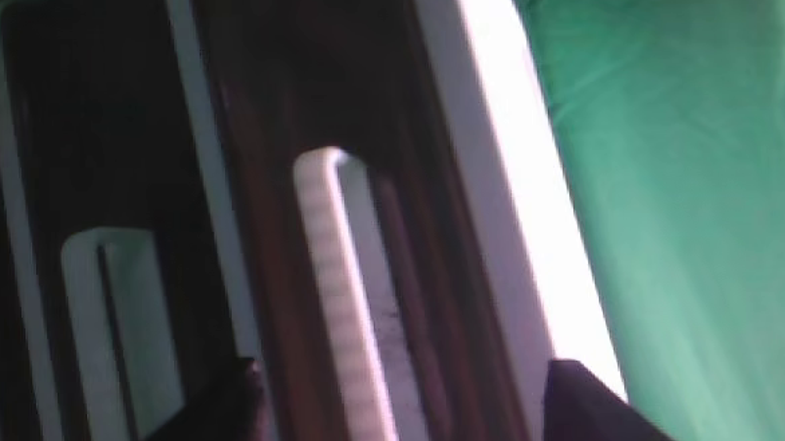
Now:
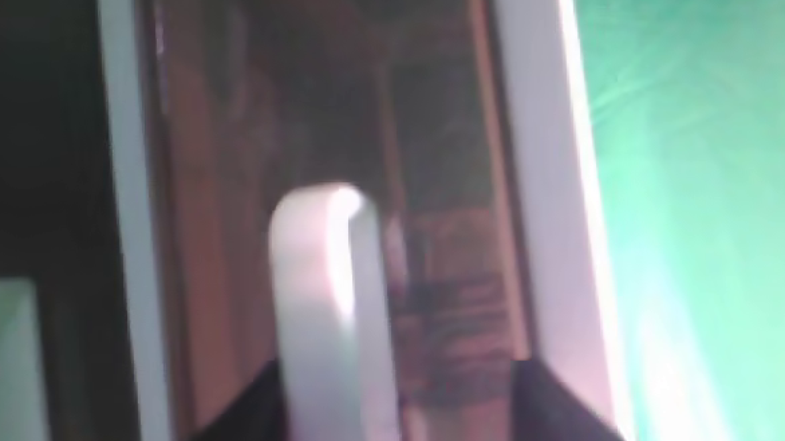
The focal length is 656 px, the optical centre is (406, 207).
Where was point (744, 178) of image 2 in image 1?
[712, 136]
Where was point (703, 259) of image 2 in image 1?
[683, 208]
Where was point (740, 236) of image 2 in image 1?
[713, 186]
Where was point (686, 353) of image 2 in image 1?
[675, 289]
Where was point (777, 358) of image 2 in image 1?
[755, 286]
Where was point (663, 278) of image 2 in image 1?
[650, 228]
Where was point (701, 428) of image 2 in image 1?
[693, 351]
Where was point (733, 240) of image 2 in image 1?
[707, 190]
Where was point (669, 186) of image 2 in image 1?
[648, 150]
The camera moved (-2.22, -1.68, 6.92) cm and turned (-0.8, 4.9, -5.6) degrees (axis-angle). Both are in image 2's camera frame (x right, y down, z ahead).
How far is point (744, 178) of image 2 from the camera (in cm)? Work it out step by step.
Same point in image 1: (712, 136)
Lens distortion: small
Corrected for the turn = (712, 136) rotated by (0.8, -4.9, 5.6) degrees = (652, 156)
Shift in x = 652 - 744 = -92 px
Pixels from centre = 652 - 406 = 246 px
Depth = (focal length * move right - pixels from centre * move ahead) / shift = (656 * (-2.22) - 246 * 6.92) / (-92) = (-1456.32 - 1702.32) / (-92) = -3158.64 / (-92) = 34.3 cm
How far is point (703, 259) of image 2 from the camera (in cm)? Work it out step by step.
Same point in image 1: (683, 208)
Lens distortion: small
Corrected for the turn = (683, 208) rotated by (0.8, -4.9, 5.6) degrees = (618, 222)
Shift in x = 618 - 703 = -85 px
Pixels from centre = 618 - 406 = 212 px
Depth = (focal length * move right - pixels from centre * move ahead) / shift = (656 * (-2.22) - 212 * 6.92) / (-85) = (-1456.32 - 1467.04) / (-85) = -2923.36 / (-85) = 34.4 cm
